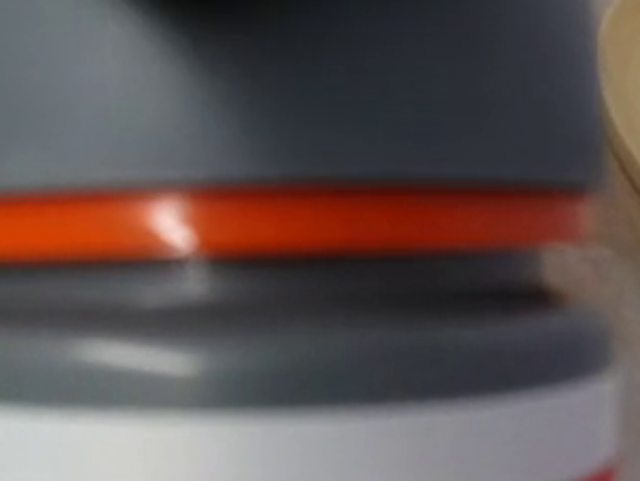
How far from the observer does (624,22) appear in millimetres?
503

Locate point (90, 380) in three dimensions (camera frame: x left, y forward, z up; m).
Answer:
(0.011, 0.051, -0.007)

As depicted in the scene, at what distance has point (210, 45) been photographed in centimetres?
5.2

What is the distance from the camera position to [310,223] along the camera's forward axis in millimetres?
53

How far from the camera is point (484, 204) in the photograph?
0.058 metres

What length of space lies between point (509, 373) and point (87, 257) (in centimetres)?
2.3

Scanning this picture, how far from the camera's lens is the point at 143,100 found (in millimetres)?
52

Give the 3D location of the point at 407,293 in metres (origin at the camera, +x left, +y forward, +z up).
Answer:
(-0.005, 0.058, -0.003)

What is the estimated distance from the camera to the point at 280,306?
54 mm

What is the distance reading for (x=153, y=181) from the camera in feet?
0.173

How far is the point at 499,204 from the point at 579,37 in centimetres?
1.3

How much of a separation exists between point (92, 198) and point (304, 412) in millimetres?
16

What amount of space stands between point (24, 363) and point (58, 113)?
0.042ft

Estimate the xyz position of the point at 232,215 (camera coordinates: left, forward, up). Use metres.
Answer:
(0.004, 0.053, 0.001)

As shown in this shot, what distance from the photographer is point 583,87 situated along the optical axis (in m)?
0.065

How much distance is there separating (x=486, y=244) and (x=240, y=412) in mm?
17

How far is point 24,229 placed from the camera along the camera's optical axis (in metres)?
0.058
